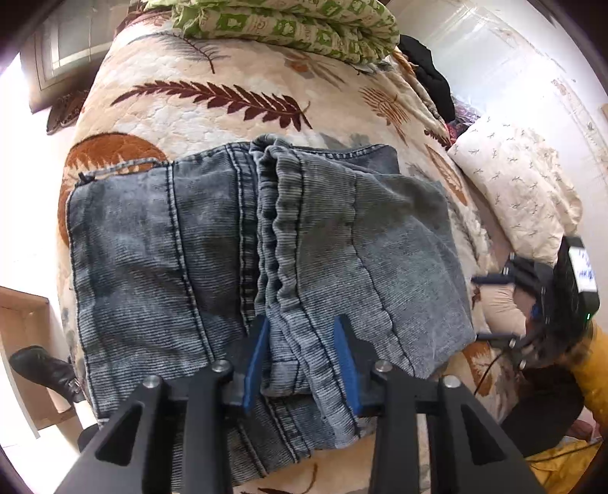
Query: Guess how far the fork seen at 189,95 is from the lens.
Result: No fork in this image
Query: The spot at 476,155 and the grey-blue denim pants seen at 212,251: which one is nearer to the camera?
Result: The grey-blue denim pants seen at 212,251
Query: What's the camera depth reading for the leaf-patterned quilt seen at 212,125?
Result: Roughly 17.7 cm
